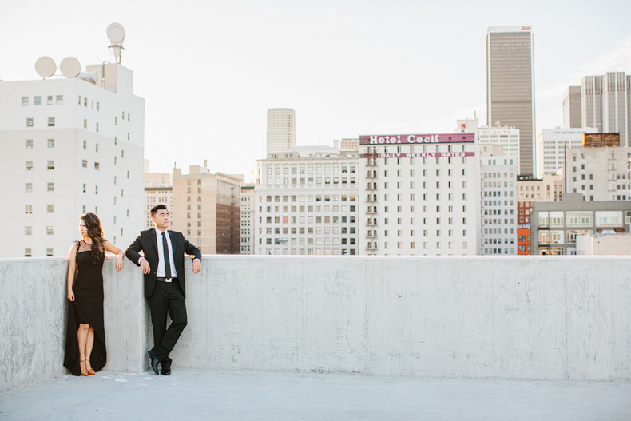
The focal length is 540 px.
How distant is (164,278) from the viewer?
20.7ft

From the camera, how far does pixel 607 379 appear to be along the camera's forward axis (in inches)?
228

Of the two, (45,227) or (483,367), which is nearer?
(483,367)

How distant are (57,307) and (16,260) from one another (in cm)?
77

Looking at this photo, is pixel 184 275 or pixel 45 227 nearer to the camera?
pixel 184 275

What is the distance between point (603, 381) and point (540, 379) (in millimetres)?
640

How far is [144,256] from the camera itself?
6328 mm

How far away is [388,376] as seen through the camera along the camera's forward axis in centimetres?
607

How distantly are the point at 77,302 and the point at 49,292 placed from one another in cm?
34

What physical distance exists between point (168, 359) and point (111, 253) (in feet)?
5.84

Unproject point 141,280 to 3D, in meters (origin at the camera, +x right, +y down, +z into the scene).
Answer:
(-2.07, 0.84, 6.40)

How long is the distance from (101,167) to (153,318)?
78818 millimetres

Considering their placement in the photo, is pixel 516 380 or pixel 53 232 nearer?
pixel 516 380

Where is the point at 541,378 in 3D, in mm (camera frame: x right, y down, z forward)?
(2476, 1840, 5906)

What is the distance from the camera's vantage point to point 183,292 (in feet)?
20.8

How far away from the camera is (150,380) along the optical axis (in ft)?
19.7

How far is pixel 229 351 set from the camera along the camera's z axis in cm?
641

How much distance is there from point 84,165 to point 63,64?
50.5ft

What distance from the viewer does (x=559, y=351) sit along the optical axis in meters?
5.90

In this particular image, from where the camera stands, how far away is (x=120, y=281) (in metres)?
6.45

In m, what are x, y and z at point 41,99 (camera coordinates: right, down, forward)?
(-38.96, -15.77, 76.44)
